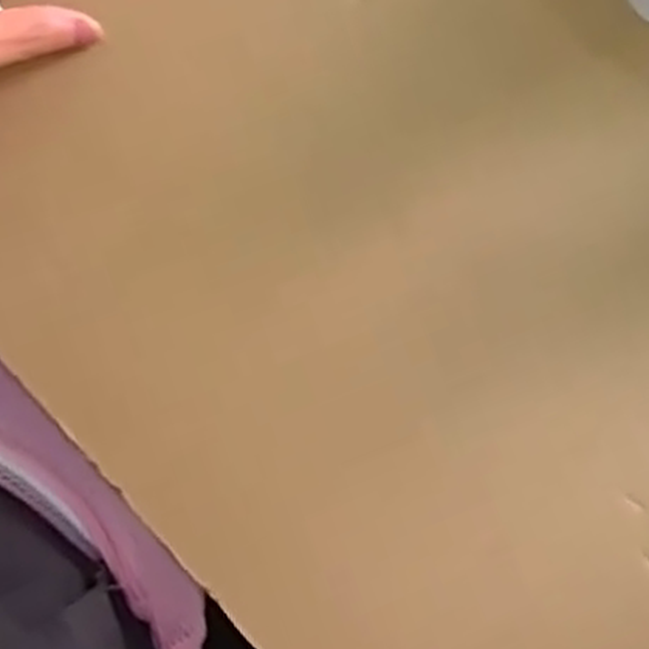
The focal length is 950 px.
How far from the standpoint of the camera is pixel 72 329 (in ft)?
1.400

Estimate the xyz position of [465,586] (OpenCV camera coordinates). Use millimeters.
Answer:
(58, 106, 399)

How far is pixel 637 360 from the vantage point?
39.8 centimetres

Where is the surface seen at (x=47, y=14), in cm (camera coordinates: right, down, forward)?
(-11.6, -13.0, 39.9)

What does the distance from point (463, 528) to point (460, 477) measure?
0.068 feet

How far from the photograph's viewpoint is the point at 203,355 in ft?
1.420

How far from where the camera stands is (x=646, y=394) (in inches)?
15.55

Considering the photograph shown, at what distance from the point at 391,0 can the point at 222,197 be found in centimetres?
11.8

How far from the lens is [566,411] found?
15.84 inches

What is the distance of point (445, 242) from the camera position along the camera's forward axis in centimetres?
41.7

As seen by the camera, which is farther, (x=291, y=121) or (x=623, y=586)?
(x=291, y=121)

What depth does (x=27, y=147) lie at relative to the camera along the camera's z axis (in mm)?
420

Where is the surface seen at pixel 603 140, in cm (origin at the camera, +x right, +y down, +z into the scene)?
(12.3, -8.1, 40.7)

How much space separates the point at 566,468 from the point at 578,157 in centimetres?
13.4

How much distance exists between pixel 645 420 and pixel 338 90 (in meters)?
0.196

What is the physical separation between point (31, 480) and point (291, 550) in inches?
4.70

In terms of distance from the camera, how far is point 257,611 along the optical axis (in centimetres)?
41.5

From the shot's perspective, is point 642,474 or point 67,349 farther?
point 67,349

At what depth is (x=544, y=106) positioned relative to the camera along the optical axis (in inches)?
16.24

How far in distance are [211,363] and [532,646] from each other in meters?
0.178
